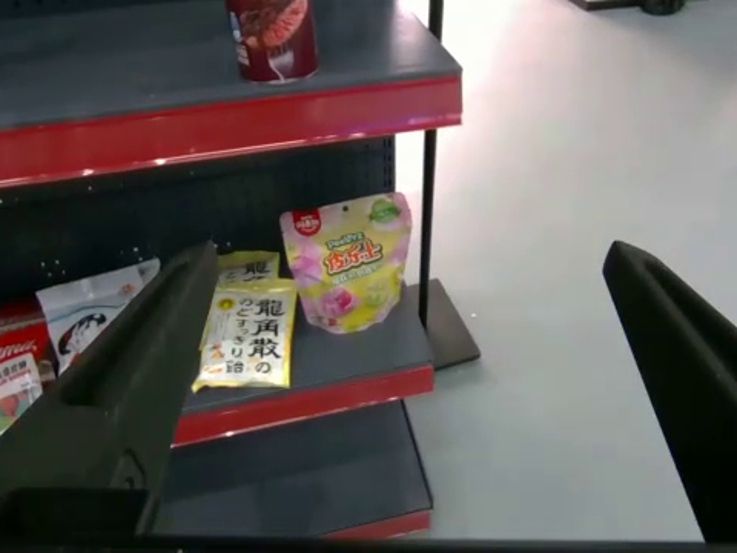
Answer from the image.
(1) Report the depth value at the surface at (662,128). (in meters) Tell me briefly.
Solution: The surface at (662,128) lies at roughly 2.099 m from the camera.
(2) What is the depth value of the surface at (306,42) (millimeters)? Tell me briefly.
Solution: The surface at (306,42) has a depth from the camera of 391 mm.
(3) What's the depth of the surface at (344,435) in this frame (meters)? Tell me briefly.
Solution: From the viewpoint of this photo, the surface at (344,435) is 1.070 m away.
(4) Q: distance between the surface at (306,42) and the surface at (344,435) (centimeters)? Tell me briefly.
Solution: The real-world distance between the surface at (306,42) and the surface at (344,435) is approximately 85.4 cm.
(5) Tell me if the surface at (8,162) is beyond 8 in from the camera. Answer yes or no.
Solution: yes
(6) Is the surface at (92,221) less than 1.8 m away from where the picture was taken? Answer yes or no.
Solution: yes
